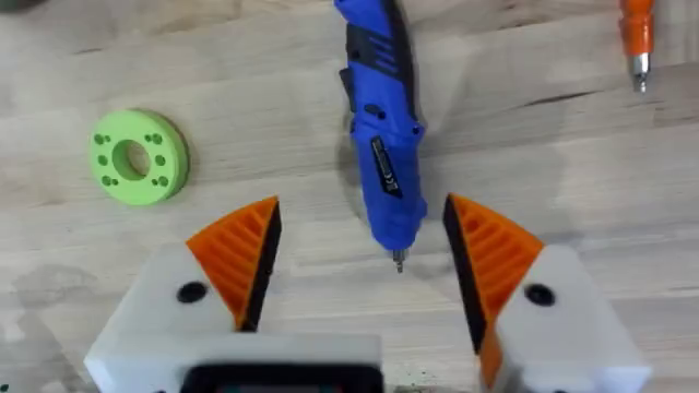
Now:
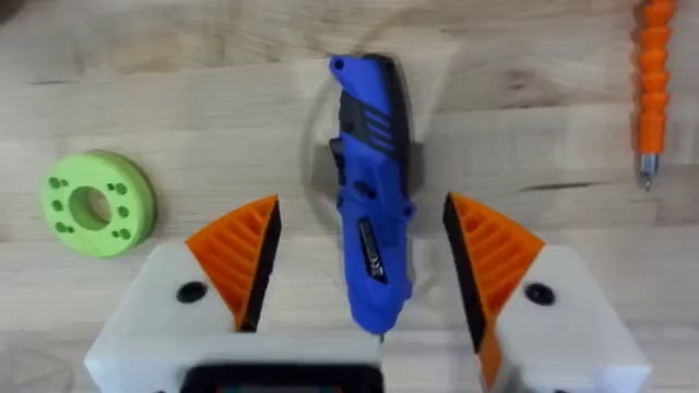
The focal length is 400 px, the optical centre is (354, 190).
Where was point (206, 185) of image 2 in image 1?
[232, 131]
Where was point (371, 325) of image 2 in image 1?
[390, 243]
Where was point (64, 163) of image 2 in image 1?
[106, 120]
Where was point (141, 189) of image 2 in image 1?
[174, 139]
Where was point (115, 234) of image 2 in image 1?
[154, 182]
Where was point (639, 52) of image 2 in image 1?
out of view
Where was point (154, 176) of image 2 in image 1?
[185, 128]
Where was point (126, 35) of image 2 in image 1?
out of view
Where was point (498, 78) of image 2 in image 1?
[491, 0]
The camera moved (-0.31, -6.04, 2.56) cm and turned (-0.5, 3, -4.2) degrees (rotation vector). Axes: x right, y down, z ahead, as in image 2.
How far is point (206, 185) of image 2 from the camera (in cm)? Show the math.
In image 1: (232, 131)
Lens distortion: small
Corrected for the turn = (232, 131) rotated by (0.5, -3, 4.2) degrees = (213, 117)
Disparity in y = 117 - 185 = -68 px
Pixels from centre = 117 - 190 = -73 px
Depth = (focal length * move down - pixels from centre * move ahead) / disparity = (400 * (-6.04) - (-73) * 2.56) / (-68) = (-2416 - (-186.88)) / (-68) = -2229.12 / (-68) = 32.8 cm
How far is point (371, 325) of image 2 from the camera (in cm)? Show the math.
In image 1: (390, 243)
Lens distortion: small
Corrected for the turn = (390, 243) rotated by (0.5, -3, 4.2) degrees = (365, 241)
Disparity in y = 241 - 325 = -84 px
Pixels from centre = 241 - 190 = 51 px
Depth = (focal length * move down - pixels from centre * move ahead) / disparity = (400 * (-6.04) - 51 * 2.56) / (-84) = (-2416 - 130.56) / (-84) = -2546.56 / (-84) = 30.3 cm
